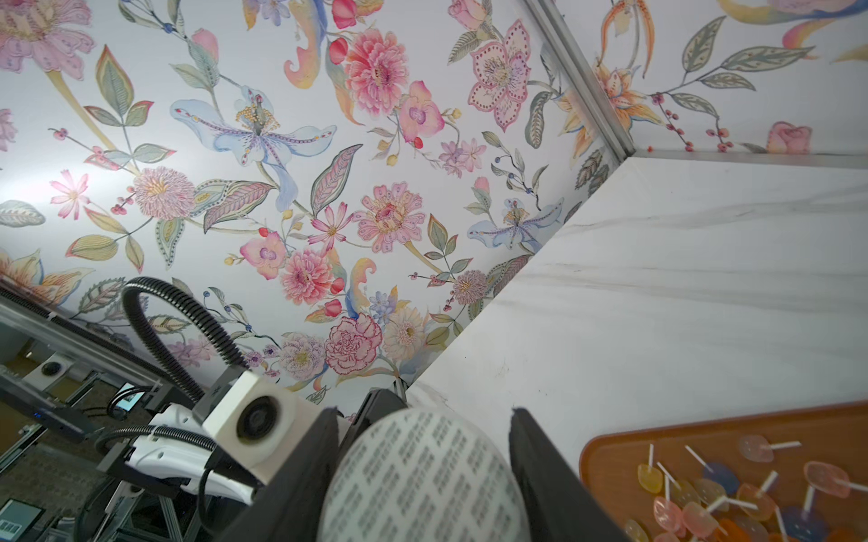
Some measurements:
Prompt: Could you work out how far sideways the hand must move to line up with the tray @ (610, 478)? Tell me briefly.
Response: Something like 209mm to the right.

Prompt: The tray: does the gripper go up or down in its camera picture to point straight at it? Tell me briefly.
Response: Down.

